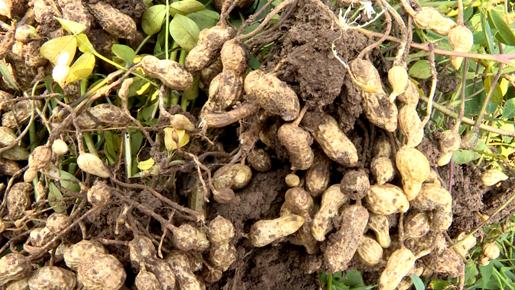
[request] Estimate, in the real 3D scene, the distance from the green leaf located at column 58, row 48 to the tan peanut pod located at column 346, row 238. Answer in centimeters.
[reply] 18.6 cm
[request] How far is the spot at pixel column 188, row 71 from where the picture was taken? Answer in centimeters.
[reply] 32.3 cm
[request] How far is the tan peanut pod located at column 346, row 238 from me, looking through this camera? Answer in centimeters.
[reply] 30.6 cm
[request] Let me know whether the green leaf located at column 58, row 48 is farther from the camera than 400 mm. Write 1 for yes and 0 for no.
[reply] 0
